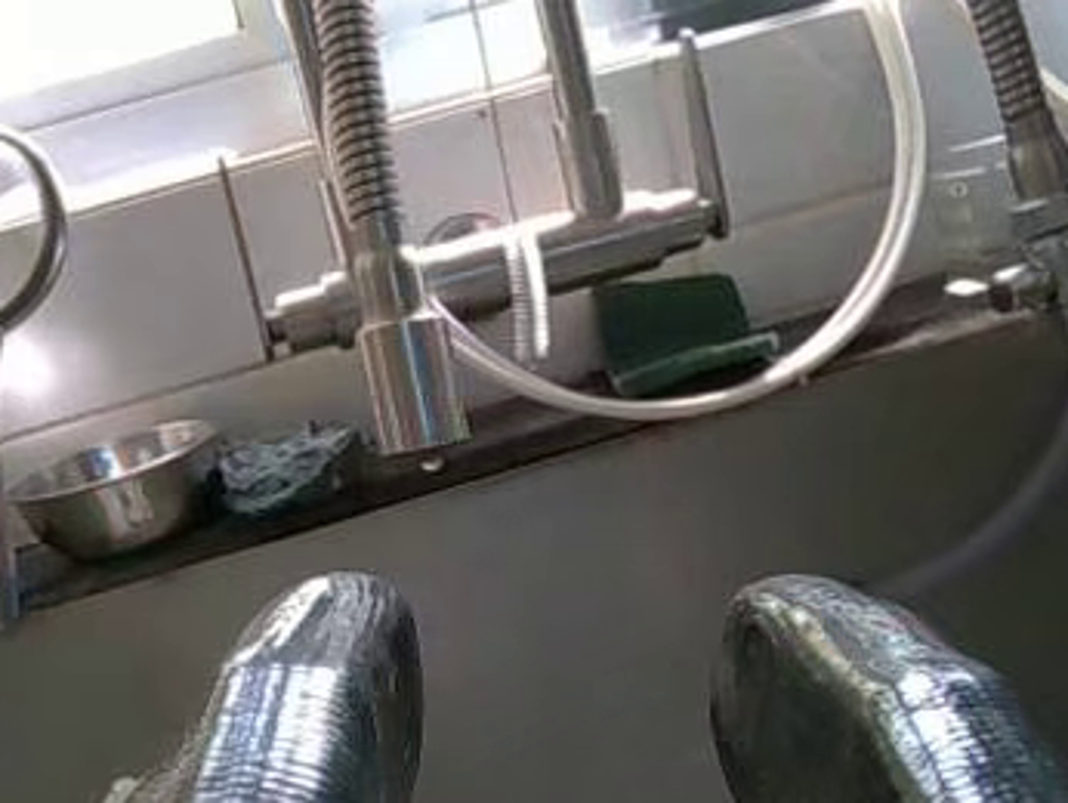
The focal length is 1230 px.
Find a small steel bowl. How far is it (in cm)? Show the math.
Location: (128, 495)
Endpoints: (29, 526), (214, 464)
Size in the image = √((214 − 29)² + (526 − 464)²) = 195 px
Physical size ≈ 7.3 cm
Distance from the camera = focal length × physical size ÷ size in the image = 1230 × 7.3 ÷ 195 = 46.0 cm
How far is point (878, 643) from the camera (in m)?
0.080
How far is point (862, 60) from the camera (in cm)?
52.6
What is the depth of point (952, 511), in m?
0.521
